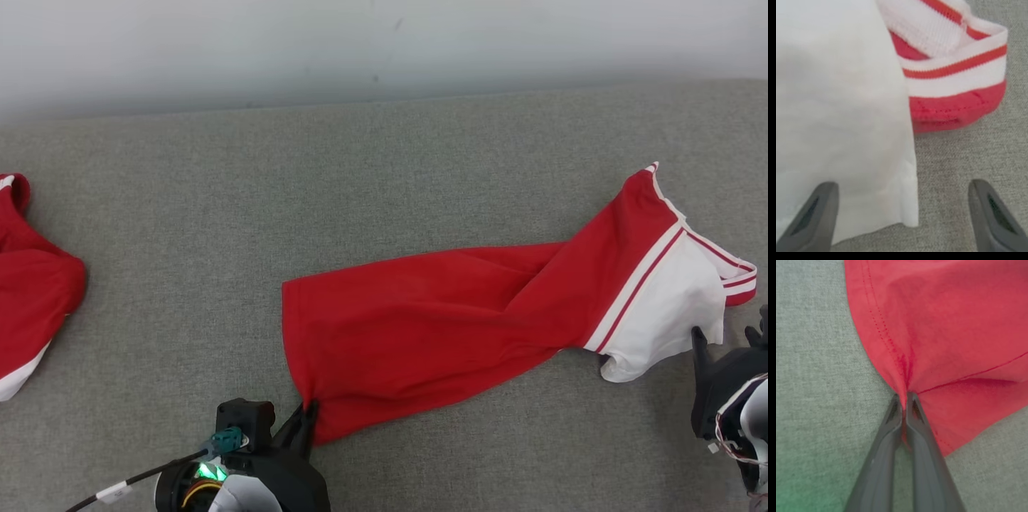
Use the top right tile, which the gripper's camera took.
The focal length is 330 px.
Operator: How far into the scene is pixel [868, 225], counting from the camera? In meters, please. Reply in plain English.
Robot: The estimated depth of pixel [868, 225] from the camera is 0.113 meters.
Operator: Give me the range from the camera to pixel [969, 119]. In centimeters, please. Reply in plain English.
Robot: From the lens, pixel [969, 119] is about 11.7 centimeters away.
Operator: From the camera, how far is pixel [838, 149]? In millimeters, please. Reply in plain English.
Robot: Pixel [838, 149] is at a depth of 99 millimeters.
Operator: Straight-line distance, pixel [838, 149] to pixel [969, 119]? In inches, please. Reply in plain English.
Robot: distance from pixel [838, 149] to pixel [969, 119] is roughly 1.9 inches
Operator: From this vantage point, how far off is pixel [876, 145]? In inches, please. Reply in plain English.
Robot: Pixel [876, 145] lies at roughly 4.0 inches from the camera.
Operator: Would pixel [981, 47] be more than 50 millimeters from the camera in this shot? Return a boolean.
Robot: true
